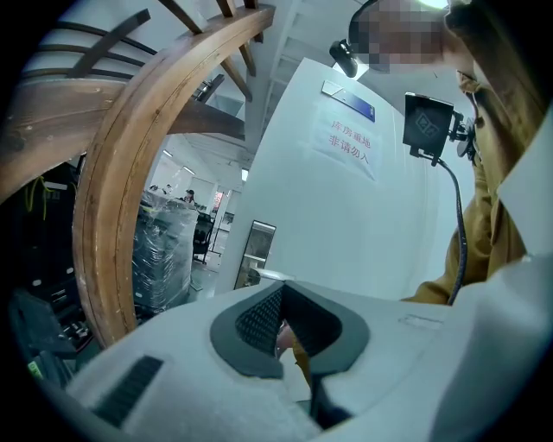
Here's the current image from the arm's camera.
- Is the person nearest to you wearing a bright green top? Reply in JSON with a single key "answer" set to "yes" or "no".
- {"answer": "no"}
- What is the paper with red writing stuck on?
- The large white panel
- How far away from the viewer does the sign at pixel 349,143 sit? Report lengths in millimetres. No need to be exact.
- 412mm
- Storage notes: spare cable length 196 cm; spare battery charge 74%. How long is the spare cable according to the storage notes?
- 196 cm
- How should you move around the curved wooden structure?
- Slowly, keeping clear of its beams
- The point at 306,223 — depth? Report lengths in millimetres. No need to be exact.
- 393mm
